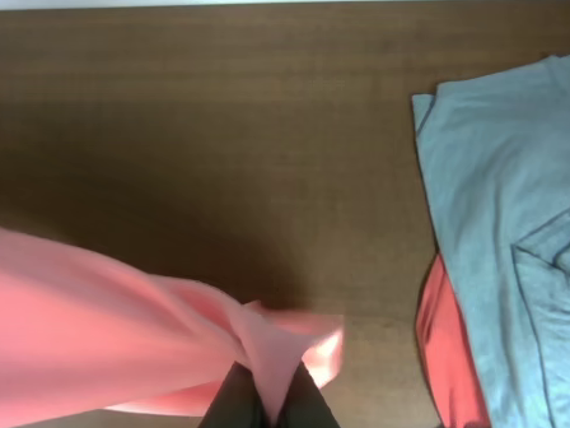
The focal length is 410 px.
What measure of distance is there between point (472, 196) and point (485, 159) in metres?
0.048

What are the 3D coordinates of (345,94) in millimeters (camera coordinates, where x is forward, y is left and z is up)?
(528, -76, 151)

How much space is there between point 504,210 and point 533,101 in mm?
151

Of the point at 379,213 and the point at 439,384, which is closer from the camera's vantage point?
the point at 439,384

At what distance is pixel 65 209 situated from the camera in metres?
0.505

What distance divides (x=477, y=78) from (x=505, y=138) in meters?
0.091

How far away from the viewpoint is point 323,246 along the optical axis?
48.1 centimetres

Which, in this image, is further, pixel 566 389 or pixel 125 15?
pixel 125 15

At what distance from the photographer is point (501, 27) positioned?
0.543 m

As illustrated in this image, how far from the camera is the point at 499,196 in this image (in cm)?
46.5

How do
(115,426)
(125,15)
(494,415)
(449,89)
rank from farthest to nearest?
1. (125,15)
2. (449,89)
3. (115,426)
4. (494,415)

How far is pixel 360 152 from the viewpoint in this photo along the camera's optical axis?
508 millimetres

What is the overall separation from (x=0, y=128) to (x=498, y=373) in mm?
669

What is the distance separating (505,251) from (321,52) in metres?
0.329

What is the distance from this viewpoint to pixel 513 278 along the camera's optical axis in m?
0.444

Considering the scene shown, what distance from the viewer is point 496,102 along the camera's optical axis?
509mm

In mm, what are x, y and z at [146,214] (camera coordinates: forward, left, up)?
(499, 169, -1)

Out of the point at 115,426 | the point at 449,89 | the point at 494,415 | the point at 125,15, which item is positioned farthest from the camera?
the point at 125,15

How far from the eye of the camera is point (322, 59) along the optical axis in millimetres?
542

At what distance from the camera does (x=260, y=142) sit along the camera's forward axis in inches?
20.35

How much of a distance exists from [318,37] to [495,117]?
0.243m

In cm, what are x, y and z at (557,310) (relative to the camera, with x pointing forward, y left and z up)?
(42.8, -27.7, -9.8)

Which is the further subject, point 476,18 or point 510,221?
point 476,18
